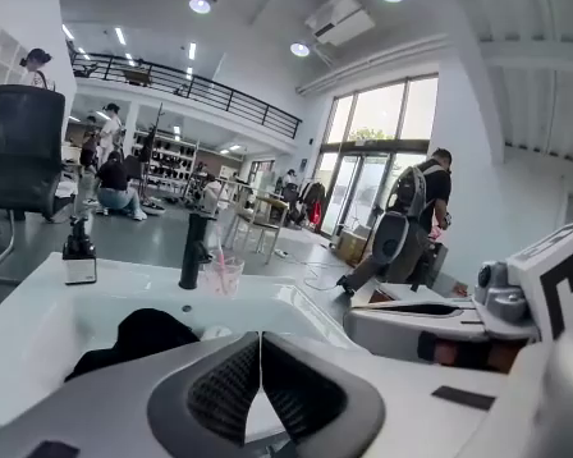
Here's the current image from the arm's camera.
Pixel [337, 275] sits 249 centimetres from the camera.
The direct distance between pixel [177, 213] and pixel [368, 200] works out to 385 centimetres.
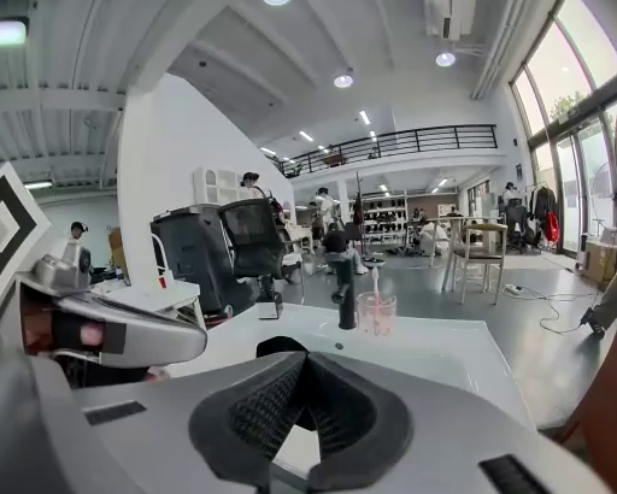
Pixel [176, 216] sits 134 centimetres from the camera.
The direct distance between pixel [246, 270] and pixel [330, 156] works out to 535 centimetres.
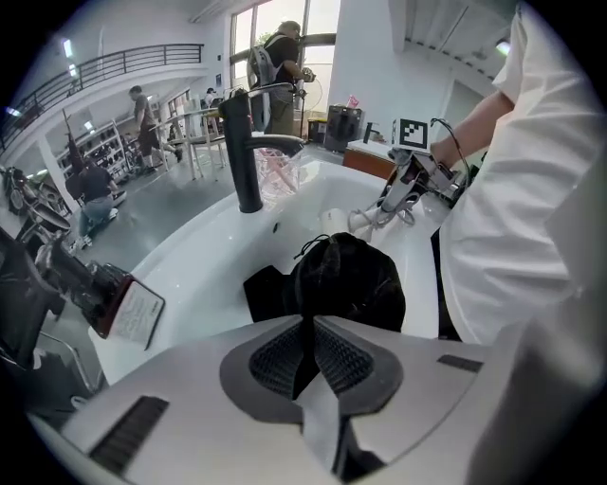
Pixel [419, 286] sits 17 centimetres from the camera.
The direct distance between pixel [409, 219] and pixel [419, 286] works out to 17 centimetres.
